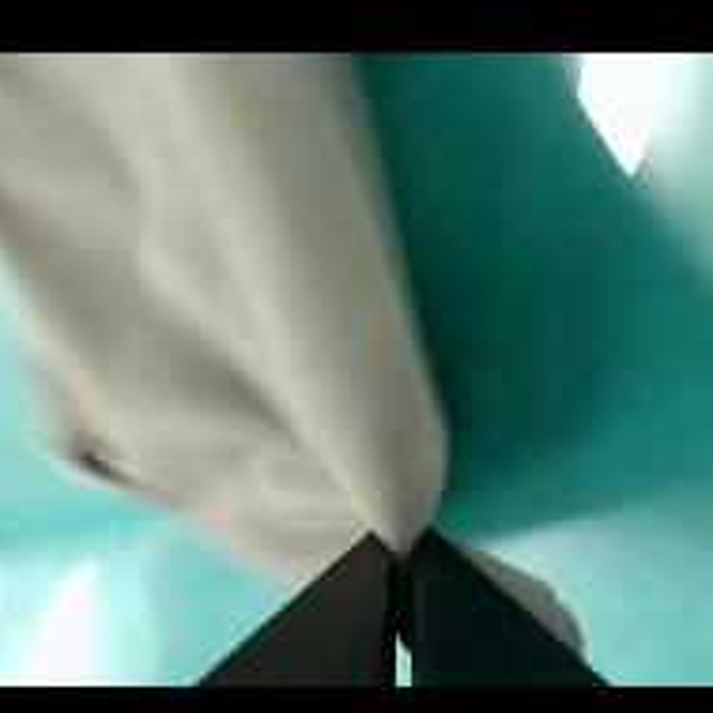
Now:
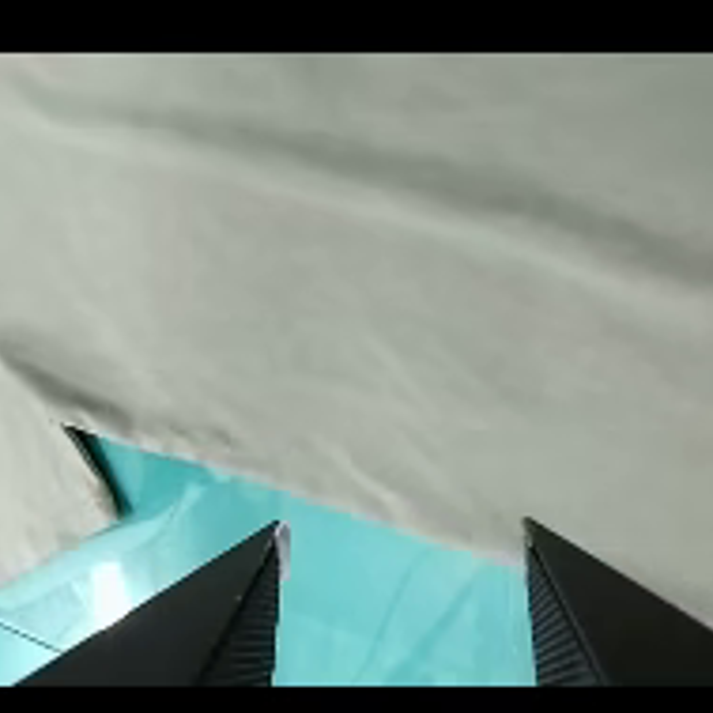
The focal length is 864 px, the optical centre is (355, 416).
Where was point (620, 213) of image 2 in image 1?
out of view
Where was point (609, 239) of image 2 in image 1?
out of view
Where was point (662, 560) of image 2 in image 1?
out of view
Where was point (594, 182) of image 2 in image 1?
out of view
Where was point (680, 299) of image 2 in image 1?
out of view
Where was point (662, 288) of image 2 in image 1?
out of view
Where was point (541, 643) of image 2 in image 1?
on the gripper
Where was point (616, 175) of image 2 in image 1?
out of view
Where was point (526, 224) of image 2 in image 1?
out of view
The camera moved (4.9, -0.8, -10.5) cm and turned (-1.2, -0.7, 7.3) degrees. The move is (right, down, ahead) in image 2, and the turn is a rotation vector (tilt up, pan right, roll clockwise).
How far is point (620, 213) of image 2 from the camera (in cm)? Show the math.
Match in image 1: out of view, so can't triangulate
Depth by eye ≈ 27.6 cm
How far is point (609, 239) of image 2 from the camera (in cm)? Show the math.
Match in image 1: out of view, so can't triangulate
Depth by eye ≈ 28.1 cm
